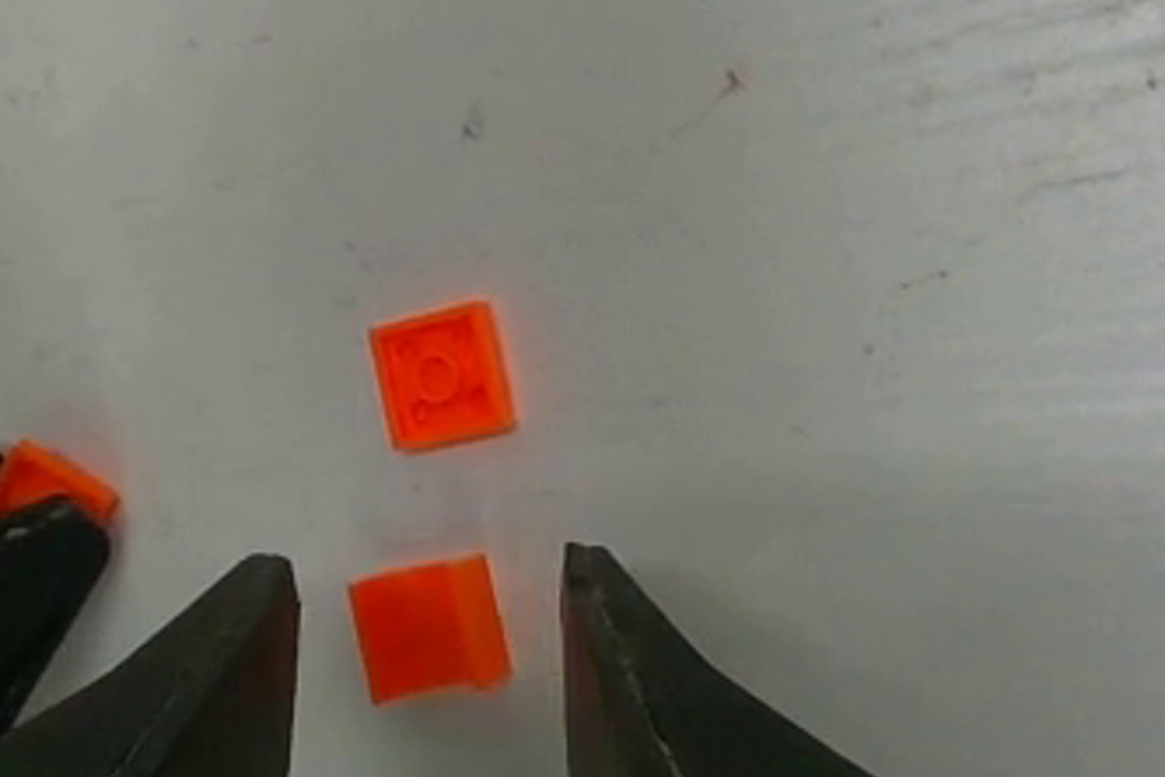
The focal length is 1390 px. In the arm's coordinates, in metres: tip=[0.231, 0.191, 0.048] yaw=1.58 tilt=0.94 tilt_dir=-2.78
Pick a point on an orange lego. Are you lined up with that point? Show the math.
Orange lego: pixel (428, 628)
Where the gripper would land if it went straight down: (527, 552)
Gap right in the image ~ -0.011 m
Gap up in the image ~ -0.010 m
Image right, in the arm's axes = (cos(yaw), sin(yaw)) = (cos(1.58), sin(1.58)) = (-0.009, 1.000)
Image up, in the arm's axes = (-sin(yaw), cos(yaw)) = (-1.000, -0.009)
Move = gap right * image right + gap up * image up = -0.011 * (-0.009, 1.000) + (-0.010) * (-1.000, -0.009) = (0.010, -0.011) m
Target = tip + move = (0.231, 0.191) + (0.010, -0.011) = (0.241, 0.180) m
Distance to move = sqrt(0.010**2 + (-0.011)**2) = 0.015 m
Lined up (within 0.02 m)? 0.015 < 0.02, so yes
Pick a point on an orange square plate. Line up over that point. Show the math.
Orange square plate: pixel (446, 379)
Where the gripper would land if it went straight down: (527, 552)
Gap right in the image ~ -0.009 m
Gap up in the image ~ 0.022 m
Image right, in the arm's axes = (cos(yaw), sin(yaw)) = (cos(1.58), sin(1.58)) = (-0.009, 1.000)
Image up, in the arm's axes = (-sin(yaw), cos(yaw)) = (-1.000, -0.009)
Move = gap right * image right + gap up * image up = -0.009 * (-0.009, 1.000) + 0.022 * (-1.000, -0.009) = (-0.022, -0.009) m
Target = tip + move = (0.231, 0.191) + (-0.022, -0.009) = (0.209, 0.182) m
Distance to move = sqrt((-0.022)**2 + (-0.009)**2) = 0.024 m
Already lined up (within 0.02 m)? 0.024 >= 0.02, so no
